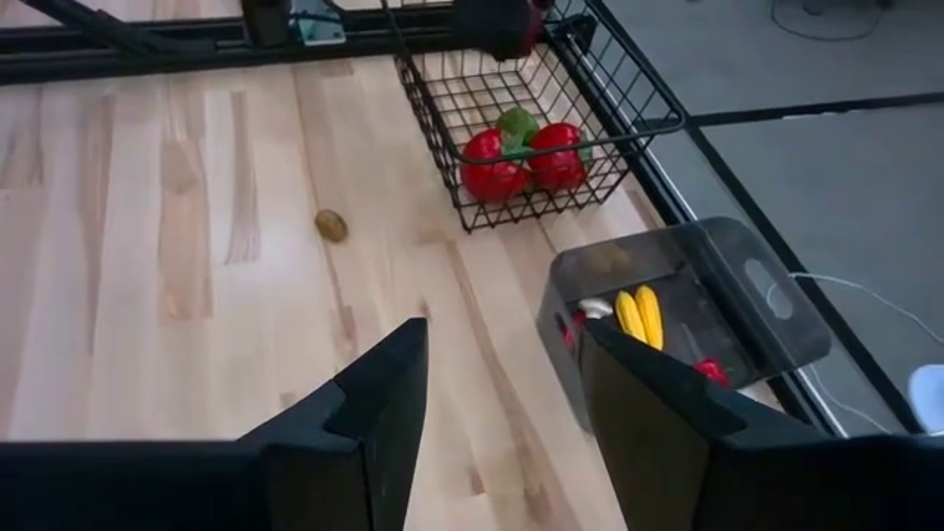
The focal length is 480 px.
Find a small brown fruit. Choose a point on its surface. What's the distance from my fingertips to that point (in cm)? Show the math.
Where the fingertips would meet: pixel (517, 345), depth ≈ 10.9 cm
Small brown fruit: pixel (329, 221), depth ≈ 44.4 cm
Ahead = object depth - fingertip depth = 44.4 - 10.9 = 33.5 cm
Right of the fingertips ≈ -14.0 cm
Down from the fingertips ≈ -5.6 cm
Straight-line distance = √(ahead² + right² + down²) = √(33.5² + (-14.0)² + (-5.6)²) = 36.7 cm
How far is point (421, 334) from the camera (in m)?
0.097
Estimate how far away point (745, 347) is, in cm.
43.6
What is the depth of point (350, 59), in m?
0.600
